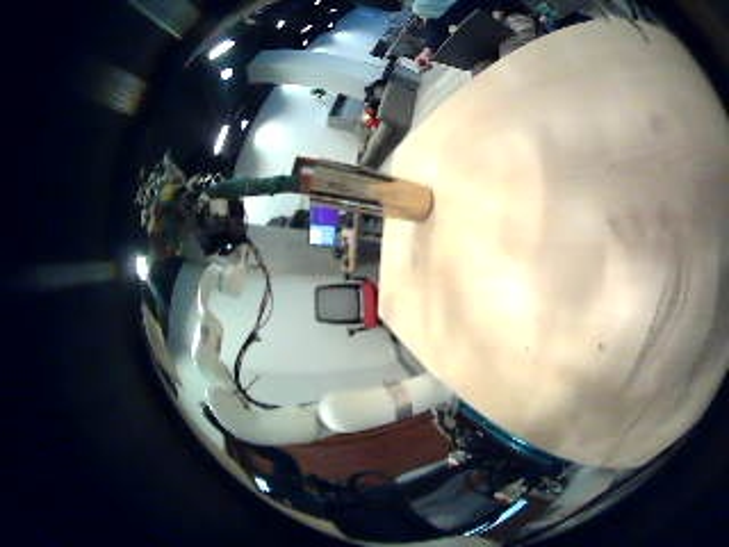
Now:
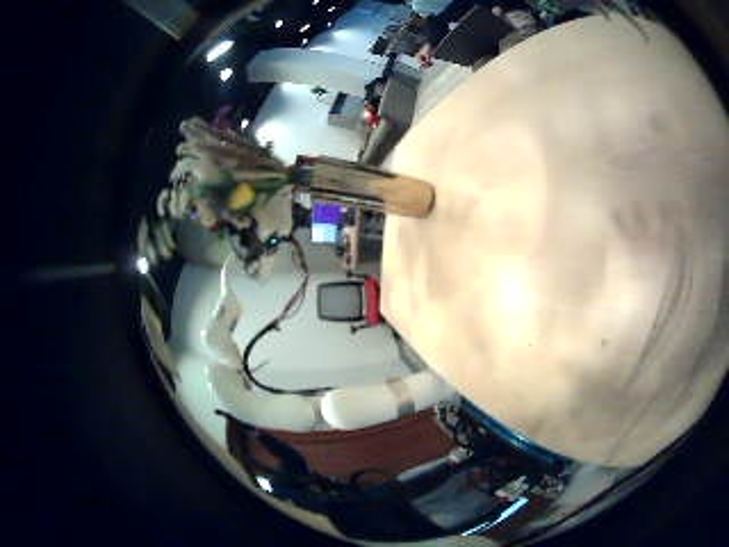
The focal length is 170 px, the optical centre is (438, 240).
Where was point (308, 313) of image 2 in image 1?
[305, 316]
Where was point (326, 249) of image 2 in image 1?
[325, 251]
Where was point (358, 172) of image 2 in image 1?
[358, 175]
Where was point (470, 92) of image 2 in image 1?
[470, 96]
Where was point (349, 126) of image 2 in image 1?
[349, 128]
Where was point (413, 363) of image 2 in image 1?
[411, 367]
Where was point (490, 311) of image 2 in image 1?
[489, 315]
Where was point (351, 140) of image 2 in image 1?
[351, 142]
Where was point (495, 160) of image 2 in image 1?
[494, 165]
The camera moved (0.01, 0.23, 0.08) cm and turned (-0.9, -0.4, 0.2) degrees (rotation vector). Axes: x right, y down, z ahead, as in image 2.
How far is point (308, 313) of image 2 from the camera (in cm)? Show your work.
Match in image 1: (305, 316)
Lens distortion: too large to triangulate
Estimated depth: about 171.8 cm
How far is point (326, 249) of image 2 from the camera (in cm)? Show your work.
Match in image 1: (325, 251)
Lens distortion: too large to triangulate
Estimated depth: about 229.8 cm
